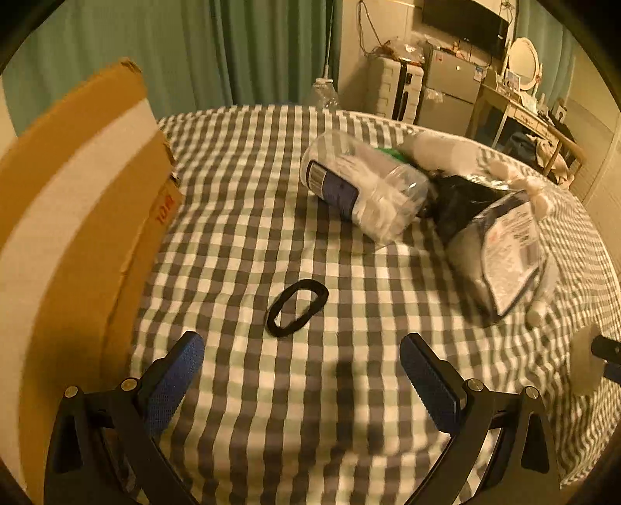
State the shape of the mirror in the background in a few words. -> Oval
Distance, point 430,134 to the small fridge located at 450,93? A rough figure will do. -> The straight-line distance between point 430,134 and the small fridge located at 450,93 is 1408 millimeters.
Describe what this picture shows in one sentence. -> A gripper's two jaws reach over a checked cloth holding a black loop, a clear plastic container, a cardboard box and some plastic packaging, with a room in the background.
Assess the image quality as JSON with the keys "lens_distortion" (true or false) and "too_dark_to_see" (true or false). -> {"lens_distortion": true, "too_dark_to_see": false}
Distance of the green-and-grey checked cloth located at 241,217 from the lens? A rough figure will do. -> The estimated depth of the green-and-grey checked cloth located at 241,217 from the camera is 191 millimeters.
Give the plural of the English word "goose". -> Geese
Distance between the green-and-grey checked cloth located at 241,217 and the white suitcase located at 392,87 please
A rough figure will do. -> A string stretched from the green-and-grey checked cloth located at 241,217 to the white suitcase located at 392,87 would measure 1394 millimeters.
